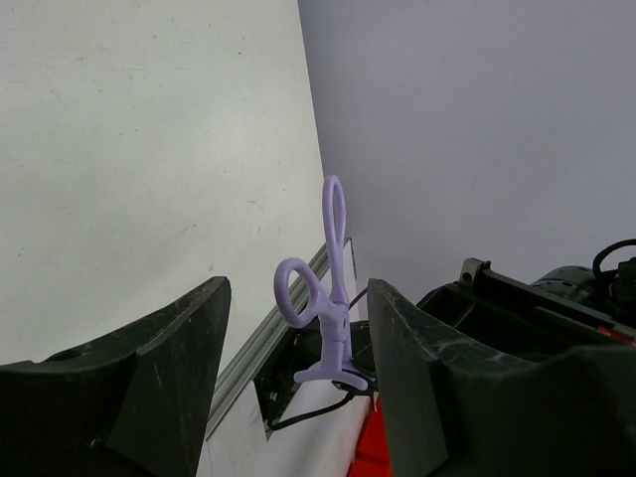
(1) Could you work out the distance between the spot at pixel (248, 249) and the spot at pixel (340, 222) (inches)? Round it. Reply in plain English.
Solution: A straight line from the spot at pixel (248, 249) to the spot at pixel (340, 222) would be 10 inches long.
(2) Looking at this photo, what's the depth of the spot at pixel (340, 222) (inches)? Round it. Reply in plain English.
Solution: The estimated depth of the spot at pixel (340, 222) from the camera is 8 inches.
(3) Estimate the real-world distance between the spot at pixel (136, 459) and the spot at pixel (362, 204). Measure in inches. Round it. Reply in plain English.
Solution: The distance of the spot at pixel (136, 459) from the spot at pixel (362, 204) is about 27 inches.
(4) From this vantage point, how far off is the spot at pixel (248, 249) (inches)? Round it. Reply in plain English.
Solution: Measured from the camera, the spot at pixel (248, 249) is 18 inches away.
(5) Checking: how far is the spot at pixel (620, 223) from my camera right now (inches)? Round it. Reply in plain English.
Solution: The scene depth at the spot at pixel (620, 223) is 23 inches.
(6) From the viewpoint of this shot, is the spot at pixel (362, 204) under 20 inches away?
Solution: No
